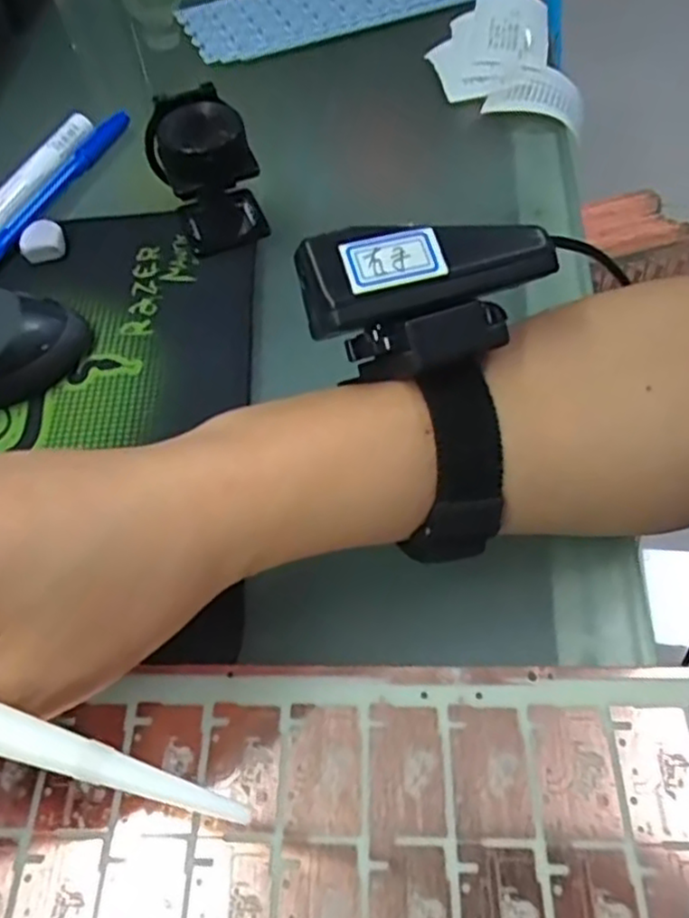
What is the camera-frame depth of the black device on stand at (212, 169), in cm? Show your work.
Opposite edges: (177, 94), (231, 250)
Actual span parallel to the image plane: about 7.9 cm
Span in pixels = sqrt((231 - 177)^2 + (250 - 94)^2) = 165 px
Focal length: about 690 px
Distance from the camera = focal length * actual span / span in pixels = 690 * 7.9 / 165 = 33.0 cm
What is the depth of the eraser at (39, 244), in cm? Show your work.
Opposite edges: (18, 241), (66, 241)
Actual span parallel to the image plane: about 2.4 cm
Span in pixels = 66 - 18 = 48 px
Distance from the camera = focal length * actual span / span in pixels = 690 * 2.4 / 48 = 34.5 cm
